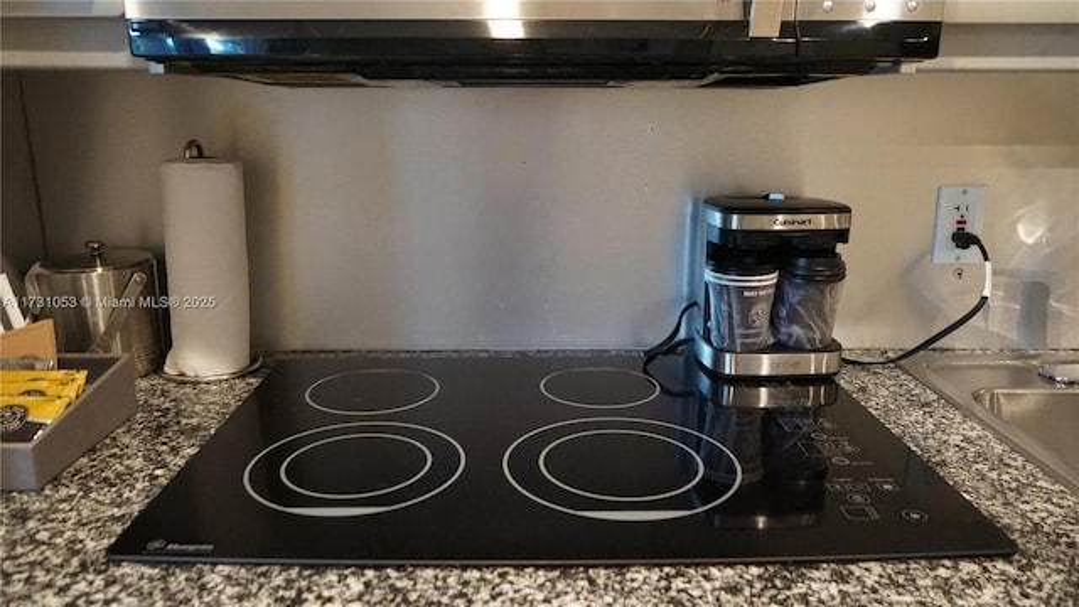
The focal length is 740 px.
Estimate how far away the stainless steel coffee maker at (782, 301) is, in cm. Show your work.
Edges: (773, 193), (773, 408)
Actual size: about 29.1 cm
Size in the image = 408 - 193 = 215 px
Distance from the camera = focal length * actual size / size in the image = 740 * 29.1 / 215 = 100.2 cm
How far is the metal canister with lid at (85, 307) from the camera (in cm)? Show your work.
Edges: (26, 306), (162, 307)
Actual size: about 18.1 cm
Size in the image = sqrt((162 - 26)^2 + (307 - 306)^2) = 136 px
Distance from the camera = focal length * actual size / size in the image = 740 * 18.1 / 136 = 98.5 cm
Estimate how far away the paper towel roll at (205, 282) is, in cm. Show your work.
Edges: (204, 158), (208, 377)
Actual size: about 29.6 cm
Size in the image = sqrt((208 - 204)^2 + (377 - 158)^2) = 219 px
Distance from the camera = focal length * actual size / size in the image = 740 * 29.6 / 219 = 100.0 cm
